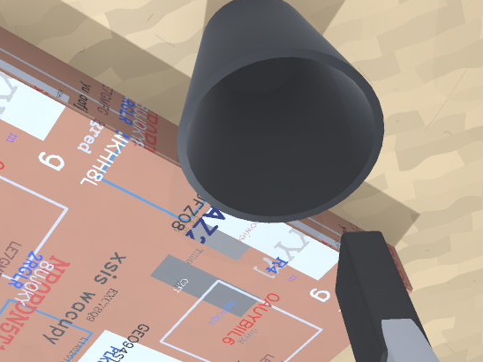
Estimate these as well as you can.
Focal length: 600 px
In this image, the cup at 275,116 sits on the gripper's right.
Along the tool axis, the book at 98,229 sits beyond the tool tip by 11.2 centimetres.
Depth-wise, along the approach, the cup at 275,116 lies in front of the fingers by 12.0 centimetres.
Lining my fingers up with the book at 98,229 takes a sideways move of 3.4 centimetres left.
